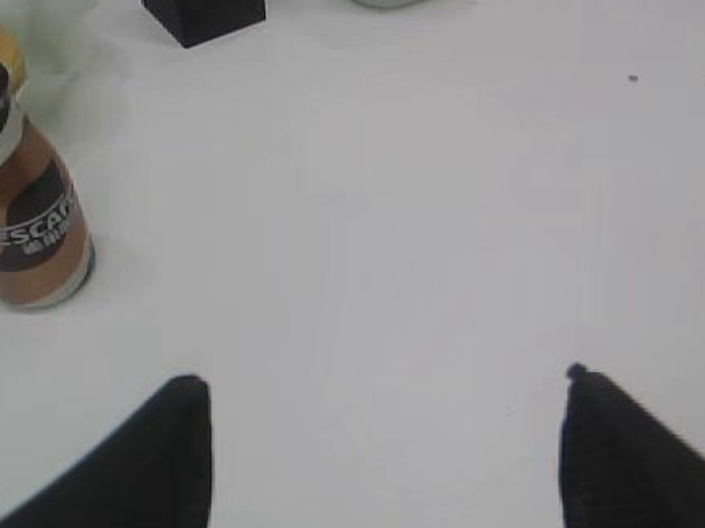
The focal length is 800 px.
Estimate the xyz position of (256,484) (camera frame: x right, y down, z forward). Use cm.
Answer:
(-4.5, 10.3, 38.7)

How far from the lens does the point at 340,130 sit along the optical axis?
1.781 ft

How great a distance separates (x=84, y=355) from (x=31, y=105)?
7.79 inches

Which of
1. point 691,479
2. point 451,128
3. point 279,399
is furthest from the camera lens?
point 451,128

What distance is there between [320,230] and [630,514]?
0.40 metres

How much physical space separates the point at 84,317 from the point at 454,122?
27.1 cm

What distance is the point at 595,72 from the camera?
1.920 feet

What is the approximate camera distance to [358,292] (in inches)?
17.99

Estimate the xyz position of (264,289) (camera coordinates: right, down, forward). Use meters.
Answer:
(-0.049, 0.014, 0.458)

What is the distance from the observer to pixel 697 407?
1.366ft

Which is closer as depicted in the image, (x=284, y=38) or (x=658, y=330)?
(x=658, y=330)

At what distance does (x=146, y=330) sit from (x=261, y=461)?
0.10m

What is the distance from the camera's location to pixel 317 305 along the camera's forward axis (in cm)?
45.1

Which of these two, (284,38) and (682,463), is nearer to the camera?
(682,463)

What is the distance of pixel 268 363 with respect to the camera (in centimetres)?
42.8

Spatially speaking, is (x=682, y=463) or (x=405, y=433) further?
(x=405, y=433)

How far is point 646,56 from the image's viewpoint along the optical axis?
599 mm

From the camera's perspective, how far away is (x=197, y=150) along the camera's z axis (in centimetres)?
52.8

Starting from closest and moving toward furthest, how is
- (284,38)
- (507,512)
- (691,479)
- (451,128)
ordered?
(691,479) < (507,512) < (451,128) < (284,38)

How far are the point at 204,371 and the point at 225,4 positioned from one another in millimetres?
300

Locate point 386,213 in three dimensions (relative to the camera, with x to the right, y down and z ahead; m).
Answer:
(0.021, -0.031, 0.494)

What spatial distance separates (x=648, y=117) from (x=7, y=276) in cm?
41.9

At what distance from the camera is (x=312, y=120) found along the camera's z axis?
1.799 feet
